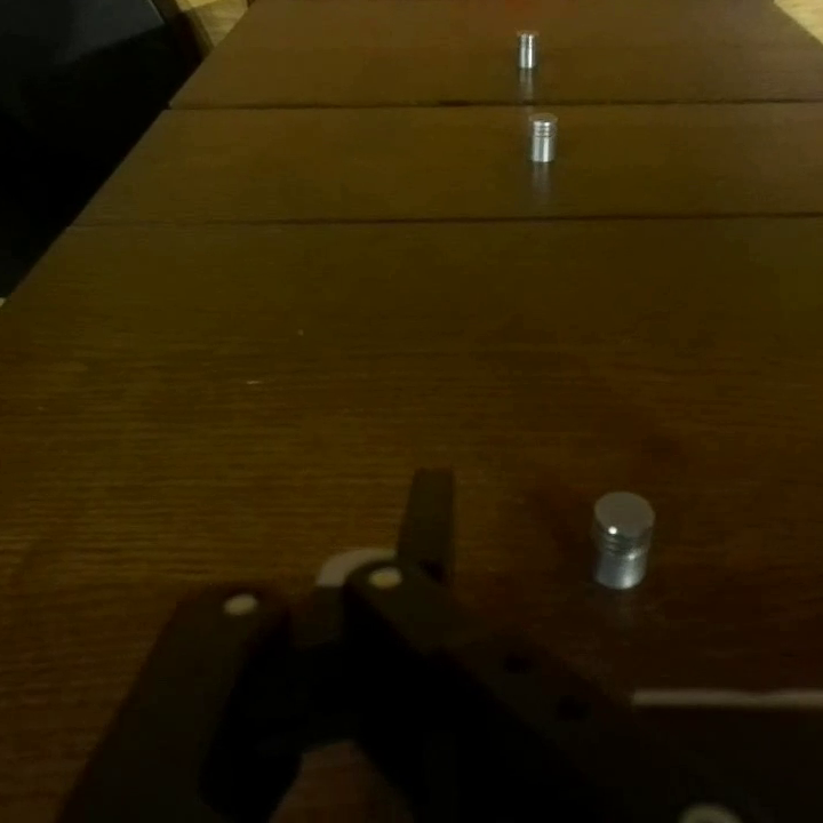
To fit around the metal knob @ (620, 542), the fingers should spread 11 millimeters.
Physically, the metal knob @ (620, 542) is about 20 millimeters in length.
